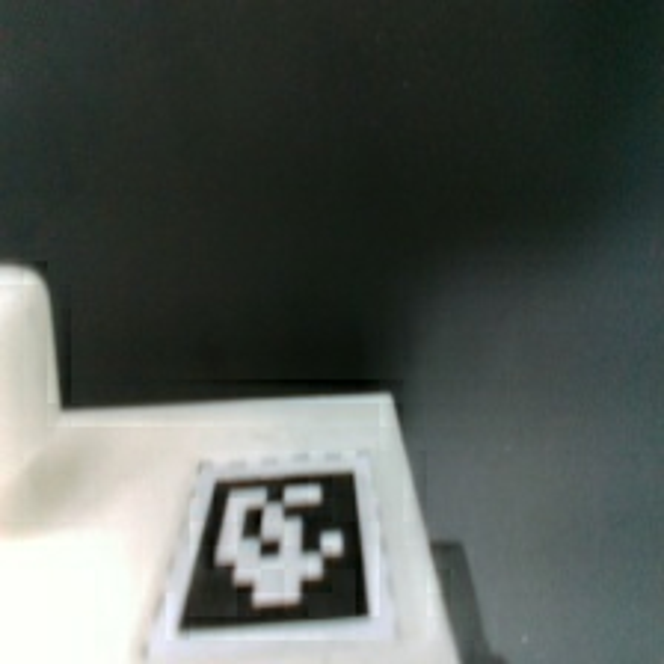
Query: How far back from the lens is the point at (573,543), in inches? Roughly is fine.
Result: About 4 inches.
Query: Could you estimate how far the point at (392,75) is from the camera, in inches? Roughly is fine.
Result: About 4 inches.
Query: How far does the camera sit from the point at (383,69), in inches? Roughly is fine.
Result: About 4 inches.
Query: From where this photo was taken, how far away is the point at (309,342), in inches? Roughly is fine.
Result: About 4 inches.
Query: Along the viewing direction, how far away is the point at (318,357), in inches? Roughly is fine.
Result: About 4 inches.
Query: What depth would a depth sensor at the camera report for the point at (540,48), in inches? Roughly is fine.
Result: About 4 inches.
